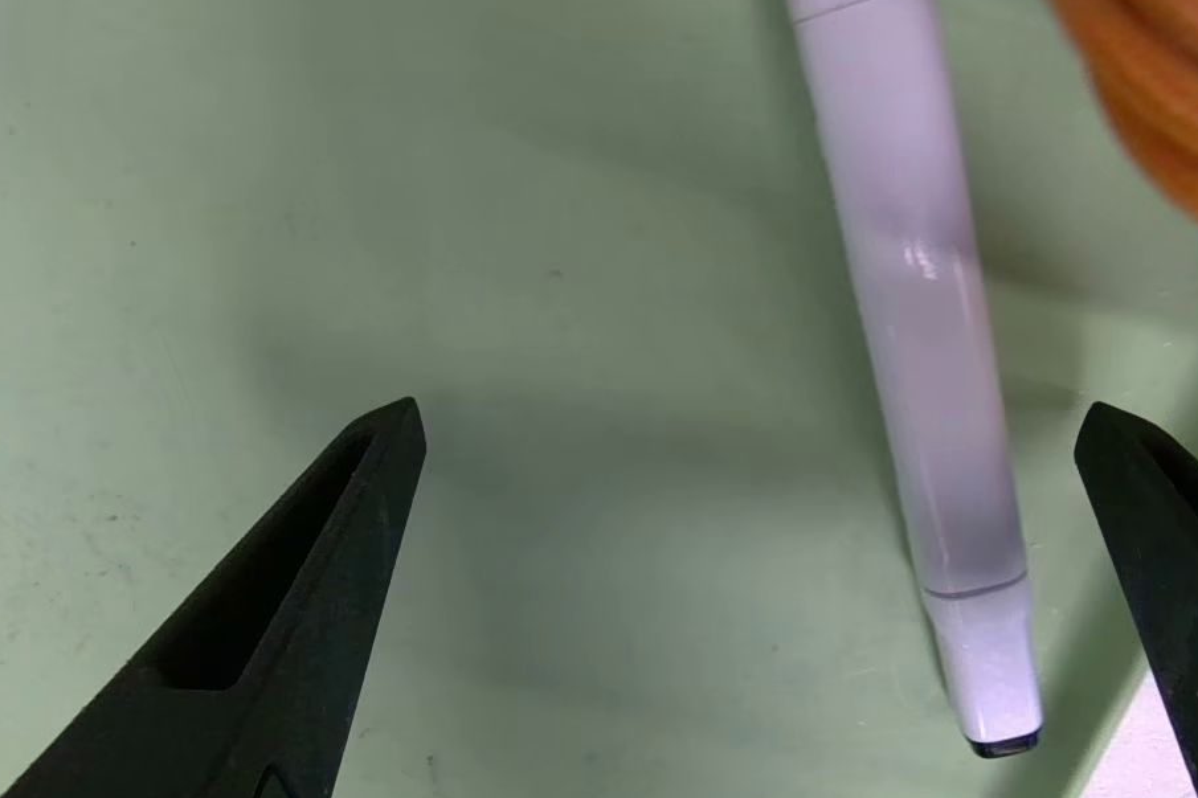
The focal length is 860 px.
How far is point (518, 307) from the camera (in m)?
0.13
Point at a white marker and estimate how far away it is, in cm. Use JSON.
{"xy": [869, 35], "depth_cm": 9.3}
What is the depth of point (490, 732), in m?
0.15
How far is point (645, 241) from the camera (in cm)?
12.5
